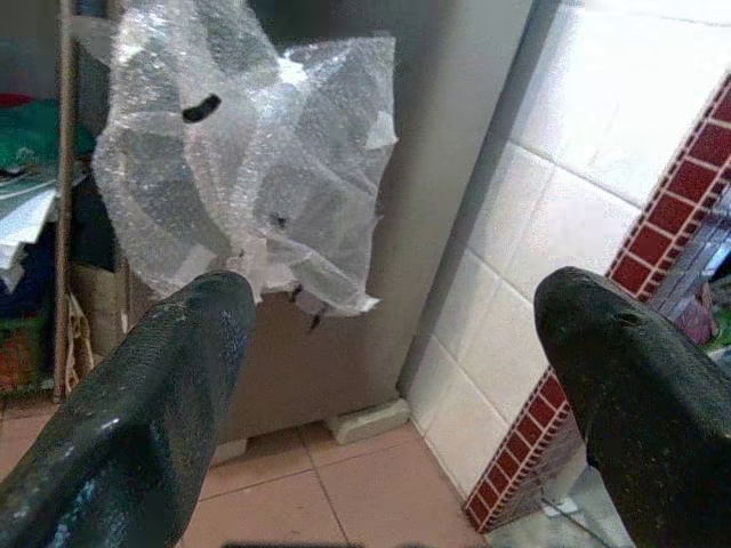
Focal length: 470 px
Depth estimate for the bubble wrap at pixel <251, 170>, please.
Around 52.7 cm
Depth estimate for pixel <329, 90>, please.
Around 55.2 cm
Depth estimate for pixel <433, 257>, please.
Around 86.7 cm
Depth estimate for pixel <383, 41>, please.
Around 58.4 cm
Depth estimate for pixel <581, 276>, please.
Around 9.6 cm
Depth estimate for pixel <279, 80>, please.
Around 51.0 cm
